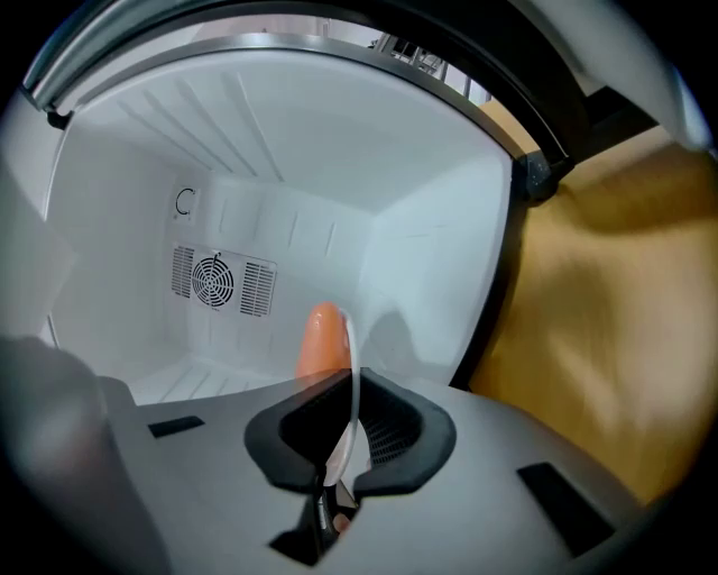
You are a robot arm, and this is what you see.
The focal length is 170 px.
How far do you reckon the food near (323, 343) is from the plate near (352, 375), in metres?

0.029

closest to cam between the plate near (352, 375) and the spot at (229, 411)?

spot at (229, 411)

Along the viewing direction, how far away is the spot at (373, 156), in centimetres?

12.2

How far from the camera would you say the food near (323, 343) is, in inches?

4.3

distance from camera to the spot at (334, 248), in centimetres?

27.7

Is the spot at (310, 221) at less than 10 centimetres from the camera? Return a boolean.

false

